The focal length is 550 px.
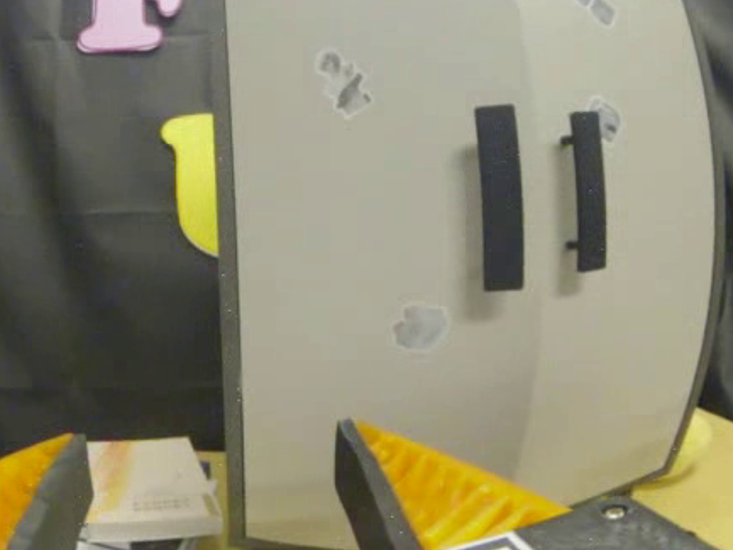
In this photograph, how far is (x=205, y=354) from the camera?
1.054 metres

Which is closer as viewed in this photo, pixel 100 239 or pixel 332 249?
pixel 332 249

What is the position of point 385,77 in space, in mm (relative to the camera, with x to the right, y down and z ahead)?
(24, -198, 460)

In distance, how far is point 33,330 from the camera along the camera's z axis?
93.3 centimetres

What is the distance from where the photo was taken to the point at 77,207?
0.936m

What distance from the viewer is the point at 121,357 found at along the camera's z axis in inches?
39.42

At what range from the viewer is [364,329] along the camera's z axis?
0.497 meters

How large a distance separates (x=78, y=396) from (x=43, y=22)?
3.023 ft

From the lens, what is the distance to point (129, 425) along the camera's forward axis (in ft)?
3.380

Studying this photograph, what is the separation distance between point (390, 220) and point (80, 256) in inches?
29.10

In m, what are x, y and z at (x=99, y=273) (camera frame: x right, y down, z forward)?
(-0.514, 0.010, 0.964)

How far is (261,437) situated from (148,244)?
24.47 inches

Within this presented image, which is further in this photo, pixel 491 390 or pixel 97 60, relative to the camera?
pixel 97 60

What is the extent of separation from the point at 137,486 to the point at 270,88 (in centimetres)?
61.2

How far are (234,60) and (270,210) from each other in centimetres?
16.7

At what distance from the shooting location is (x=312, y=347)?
19.73 inches

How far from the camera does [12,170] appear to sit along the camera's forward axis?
880mm

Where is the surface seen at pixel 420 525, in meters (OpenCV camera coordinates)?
(0.016, 0.064, 0.110)

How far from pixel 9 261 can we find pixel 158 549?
700 millimetres

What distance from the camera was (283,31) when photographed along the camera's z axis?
45.4 centimetres

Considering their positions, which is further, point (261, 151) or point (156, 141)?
point (156, 141)
